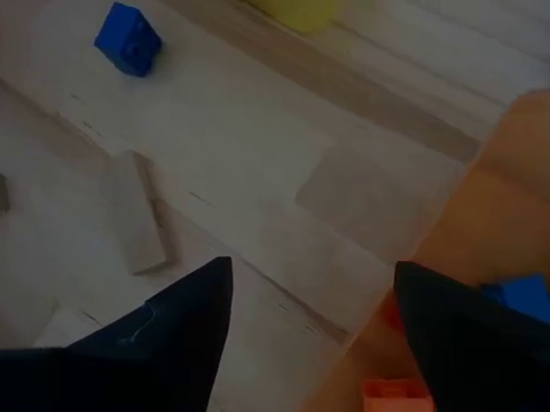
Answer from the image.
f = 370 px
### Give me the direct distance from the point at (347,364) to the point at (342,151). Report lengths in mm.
About 126 mm

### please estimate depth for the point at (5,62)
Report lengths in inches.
About 11.0 in

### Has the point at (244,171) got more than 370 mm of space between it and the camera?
No

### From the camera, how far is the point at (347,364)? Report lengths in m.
About 0.209 m

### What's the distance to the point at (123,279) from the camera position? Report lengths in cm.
About 23.7 cm

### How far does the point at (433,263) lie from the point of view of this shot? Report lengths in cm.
About 21.2 cm

